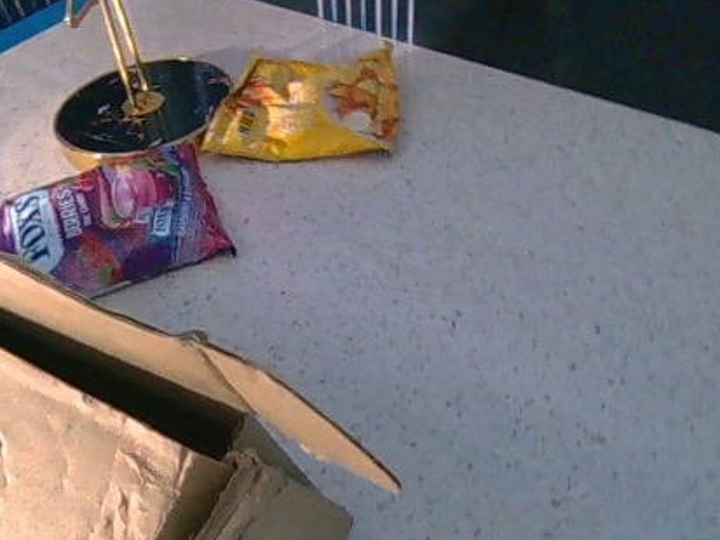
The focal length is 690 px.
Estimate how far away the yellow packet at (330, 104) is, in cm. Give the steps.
Physical size ≈ 14.5 cm
Edges: (213, 115), (397, 98)
Size in the image = √((397 − 213)² + (115 − 98)²) = 185 px
Depth = focal length × physical size ÷ size in the image = 690 × 14.5 ÷ 185 = 54.1 cm
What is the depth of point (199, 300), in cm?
44.1
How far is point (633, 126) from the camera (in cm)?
50.2
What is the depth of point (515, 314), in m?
0.401
